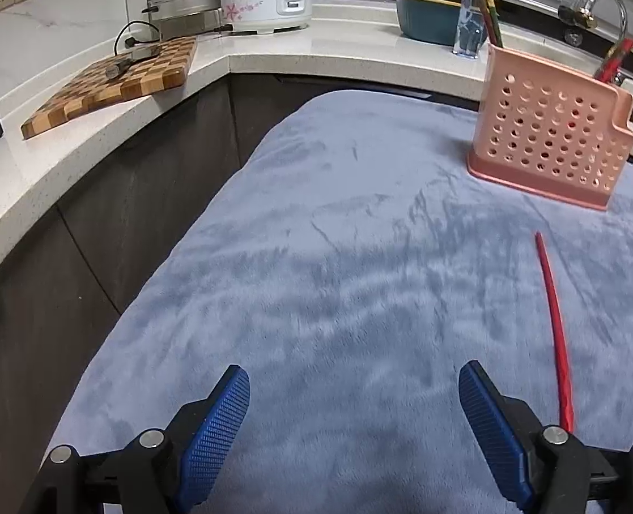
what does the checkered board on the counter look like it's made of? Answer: it looks like it's made of wood.
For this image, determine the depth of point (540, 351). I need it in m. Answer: 0.187 m
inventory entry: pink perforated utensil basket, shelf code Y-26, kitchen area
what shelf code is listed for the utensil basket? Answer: the shelf code listed is Y-26.
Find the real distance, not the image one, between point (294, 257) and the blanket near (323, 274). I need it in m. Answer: 0.027 m
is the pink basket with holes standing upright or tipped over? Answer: standing upright
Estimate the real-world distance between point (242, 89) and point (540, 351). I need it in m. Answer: 0.665 m
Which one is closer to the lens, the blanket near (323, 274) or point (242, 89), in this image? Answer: The blanket near (323, 274)
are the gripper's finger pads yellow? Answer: no, the finger pads are blue.
